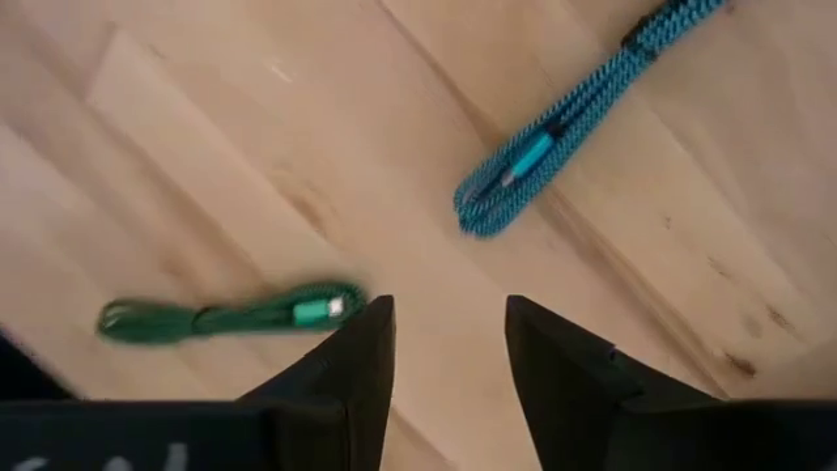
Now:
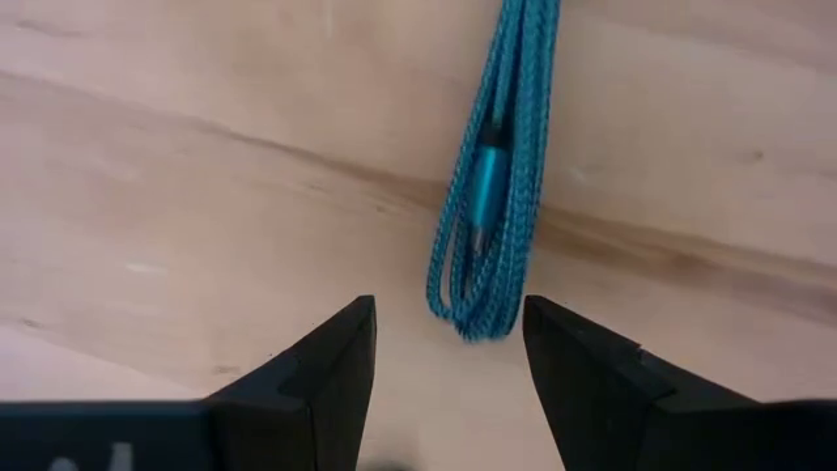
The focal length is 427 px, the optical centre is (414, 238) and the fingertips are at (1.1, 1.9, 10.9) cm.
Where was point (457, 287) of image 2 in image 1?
[476, 195]
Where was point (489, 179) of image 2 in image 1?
[538, 149]
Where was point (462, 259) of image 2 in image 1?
[493, 182]
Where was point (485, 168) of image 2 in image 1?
[538, 142]
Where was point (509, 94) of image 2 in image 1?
[578, 111]
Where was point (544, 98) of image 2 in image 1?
[592, 126]
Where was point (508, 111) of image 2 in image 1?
[571, 119]
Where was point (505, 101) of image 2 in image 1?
[573, 112]
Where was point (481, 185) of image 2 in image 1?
[530, 150]
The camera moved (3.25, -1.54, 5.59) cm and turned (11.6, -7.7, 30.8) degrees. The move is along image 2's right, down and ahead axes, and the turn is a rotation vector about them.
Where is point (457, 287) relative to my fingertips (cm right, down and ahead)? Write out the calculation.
In image 1: (476, 195)
Lens distortion: small
Without the rotation = (476, 195) rotated by (-11.6, 7.7, -30.8) degrees = (524, 236)
Parallax in x = 524 - 457 = 67 px
Pixels from centre = 524 - 414 = 110 px
Depth = (focal length * move right - pixels from centre * move ahead) / parallax = (427 * 3.25 - 110 * 5.59) / 67 = (1387.75 - 614.9) / 67 = 772.85 / 67 = 11.5 cm
Right of the camera = (x - centre x) * depth / focal length = (457 - 414) * 11.5 / 427 = 1.2 cm
Down from the camera = (y - centre y) * depth / focal length = (287 - 238) * 11.5 / 427 = 1.3 cm
Offset = (right, down, depth) - fingertips = (1.2, 1.3, 11.5) - (1.1, 1.9, 10.9) = (0.1, -0.6, 0.6) cm
Would the fingertips close on that exact spot? maybe
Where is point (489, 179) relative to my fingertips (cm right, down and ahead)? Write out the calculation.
In image 1: (538, 149)
Lens distortion: small
Without the rotation = (538, 149) rotated by (-11.6, 7.7, -30.8) degrees = (553, 165)
Parallax in x = 553 - 489 = 64 px
Pixels from centre = 553 - 414 = 139 px
Depth = (focal length * move right - pixels from centre * move ahead) / parallax = (427 * 3.25 - 139 * 5.59) / 64 = (1387.75 - 777.01) / 64 = 610.74 / 64 = 9.5 cm
Right of the camera = (x - centre x) * depth / focal length = (489 - 414) * 9.5 / 427 = 1.7 cm
Down from the camera = (y - centre y) * depth / focal length = (179 - 238) * 9.5 / 427 = -1.3 cm
Offset = (right, down, depth) - fingertips = (1.7, -1.3, 9.5) - (1.1, 1.9, 10.9) = (0.6, -3.2, -1.4) cm
Would the fingertips close on that exact spot? no
